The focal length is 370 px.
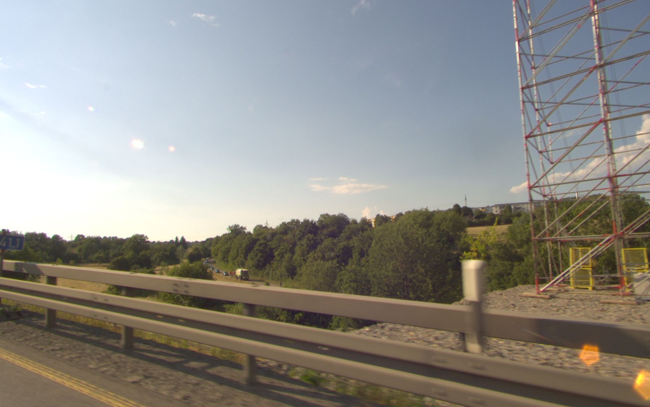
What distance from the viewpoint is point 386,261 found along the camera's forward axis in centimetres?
3238

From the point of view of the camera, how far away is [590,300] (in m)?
14.0

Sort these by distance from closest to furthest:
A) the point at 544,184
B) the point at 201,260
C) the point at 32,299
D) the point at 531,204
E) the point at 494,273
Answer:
the point at 32,299 → the point at 531,204 → the point at 544,184 → the point at 201,260 → the point at 494,273

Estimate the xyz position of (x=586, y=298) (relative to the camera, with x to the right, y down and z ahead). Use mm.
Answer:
(10193, 3580, 14388)

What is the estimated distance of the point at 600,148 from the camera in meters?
16.3

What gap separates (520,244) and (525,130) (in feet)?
234

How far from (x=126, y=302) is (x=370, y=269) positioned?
57.0m

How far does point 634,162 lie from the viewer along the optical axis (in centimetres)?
1301

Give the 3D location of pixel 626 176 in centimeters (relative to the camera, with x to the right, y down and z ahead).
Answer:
(1052, -89, 1307)

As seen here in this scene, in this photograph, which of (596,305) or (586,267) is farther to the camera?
(586,267)

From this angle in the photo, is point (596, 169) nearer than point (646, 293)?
No

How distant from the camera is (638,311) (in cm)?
1130

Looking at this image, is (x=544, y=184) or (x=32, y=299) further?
(x=544, y=184)

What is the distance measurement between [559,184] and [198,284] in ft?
195

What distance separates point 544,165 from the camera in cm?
1790

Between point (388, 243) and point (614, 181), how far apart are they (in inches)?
724

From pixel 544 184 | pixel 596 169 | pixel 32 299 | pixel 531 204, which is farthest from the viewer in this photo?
pixel 596 169

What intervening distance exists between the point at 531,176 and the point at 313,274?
1318 inches

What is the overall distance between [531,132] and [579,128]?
1561mm

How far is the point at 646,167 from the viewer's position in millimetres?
15413

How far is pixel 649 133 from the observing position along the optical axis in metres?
15.3

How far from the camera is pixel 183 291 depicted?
206 ft

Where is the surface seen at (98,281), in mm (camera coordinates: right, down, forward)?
(-2966, 974, 4727)
